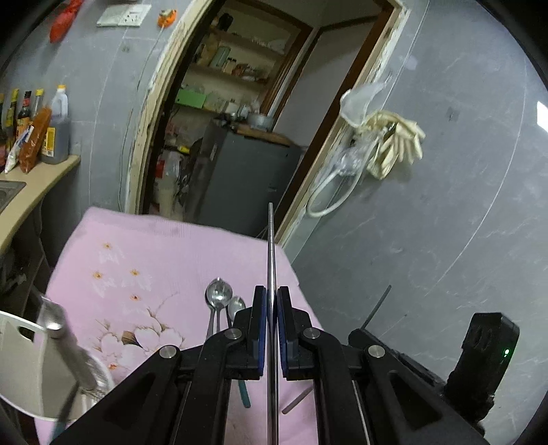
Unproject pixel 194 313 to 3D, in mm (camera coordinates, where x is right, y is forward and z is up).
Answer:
(-115, 288, -111)

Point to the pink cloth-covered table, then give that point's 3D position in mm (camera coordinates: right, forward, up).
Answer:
[144, 253], at (-218, 315, -26)

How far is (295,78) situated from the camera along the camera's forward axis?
1394 millimetres

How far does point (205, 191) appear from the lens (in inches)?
43.91

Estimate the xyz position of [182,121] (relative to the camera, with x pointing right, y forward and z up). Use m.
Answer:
(-0.787, 1.548, 1.041)

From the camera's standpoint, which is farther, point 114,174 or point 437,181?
point 114,174

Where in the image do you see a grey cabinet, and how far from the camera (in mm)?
(239, 178), 1122 mm

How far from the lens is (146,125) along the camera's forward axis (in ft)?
1.672

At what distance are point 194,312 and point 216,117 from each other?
5.474 feet

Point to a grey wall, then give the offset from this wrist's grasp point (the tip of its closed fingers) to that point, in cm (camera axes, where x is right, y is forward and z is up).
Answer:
(445, 205), offset (53.9, 35.3, 13.7)

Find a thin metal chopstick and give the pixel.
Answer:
(271, 246)

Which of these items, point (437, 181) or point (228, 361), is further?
point (437, 181)

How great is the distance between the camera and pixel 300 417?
0.210 metres

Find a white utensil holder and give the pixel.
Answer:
(24, 363)

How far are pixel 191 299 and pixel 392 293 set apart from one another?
2.073ft

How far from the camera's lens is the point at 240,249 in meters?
0.452

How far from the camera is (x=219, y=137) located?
1029mm

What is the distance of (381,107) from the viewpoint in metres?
0.683

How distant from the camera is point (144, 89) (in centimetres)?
42.7

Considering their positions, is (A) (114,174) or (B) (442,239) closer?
(B) (442,239)

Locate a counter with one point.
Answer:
(30, 192)

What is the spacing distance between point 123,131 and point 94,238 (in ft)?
1.397

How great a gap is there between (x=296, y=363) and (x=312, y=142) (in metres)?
0.958
